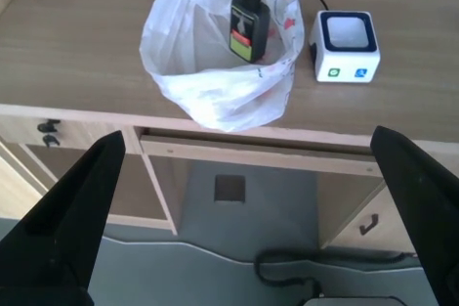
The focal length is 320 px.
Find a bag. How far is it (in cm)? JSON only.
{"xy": [217, 99], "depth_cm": 45.9}
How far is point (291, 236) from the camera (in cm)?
113.3
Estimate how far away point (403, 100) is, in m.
0.53
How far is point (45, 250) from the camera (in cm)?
7.7
